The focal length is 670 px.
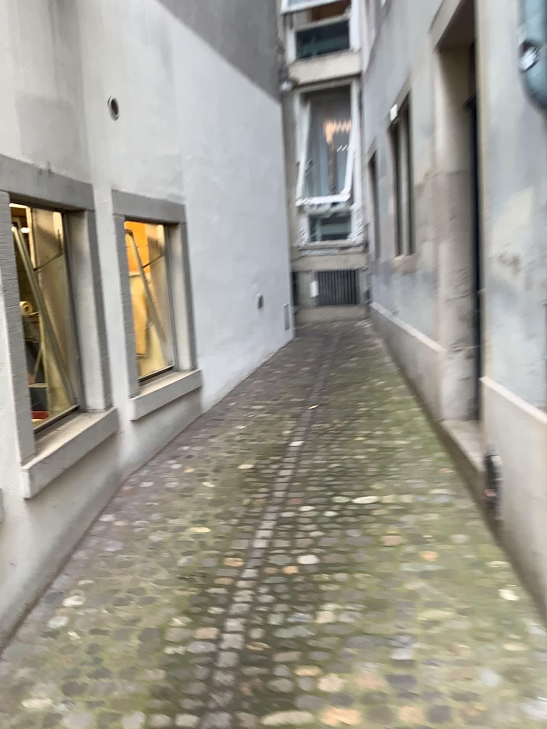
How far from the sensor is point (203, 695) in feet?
7.62

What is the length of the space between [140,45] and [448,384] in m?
3.16

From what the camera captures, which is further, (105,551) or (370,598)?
(105,551)

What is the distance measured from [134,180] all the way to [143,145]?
34 centimetres

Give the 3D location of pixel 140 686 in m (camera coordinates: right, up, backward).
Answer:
(-0.47, -1.13, -2.38)

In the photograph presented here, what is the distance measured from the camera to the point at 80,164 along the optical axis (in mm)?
3695

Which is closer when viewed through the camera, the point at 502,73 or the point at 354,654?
the point at 354,654

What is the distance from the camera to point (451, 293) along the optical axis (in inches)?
159

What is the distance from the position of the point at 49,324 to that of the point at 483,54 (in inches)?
105

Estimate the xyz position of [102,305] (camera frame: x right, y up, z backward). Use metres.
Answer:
(-1.01, 0.35, -3.97)

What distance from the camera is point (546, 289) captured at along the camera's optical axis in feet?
7.88

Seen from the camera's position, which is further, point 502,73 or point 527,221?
point 502,73

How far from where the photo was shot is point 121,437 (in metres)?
4.12

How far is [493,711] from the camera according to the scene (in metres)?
2.14

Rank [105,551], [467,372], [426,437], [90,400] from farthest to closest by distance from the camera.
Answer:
[426,437] → [90,400] → [467,372] → [105,551]

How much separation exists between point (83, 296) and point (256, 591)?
2.01 meters

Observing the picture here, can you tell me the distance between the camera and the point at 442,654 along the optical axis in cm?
241

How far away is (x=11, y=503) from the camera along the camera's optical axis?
107 inches

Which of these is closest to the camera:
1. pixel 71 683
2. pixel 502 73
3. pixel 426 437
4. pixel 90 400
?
pixel 71 683

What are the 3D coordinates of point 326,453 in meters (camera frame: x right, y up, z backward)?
(0.35, -0.59, -4.45)

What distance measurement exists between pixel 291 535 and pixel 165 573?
65 centimetres

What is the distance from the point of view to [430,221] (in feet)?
14.5

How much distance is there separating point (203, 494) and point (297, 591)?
116 cm
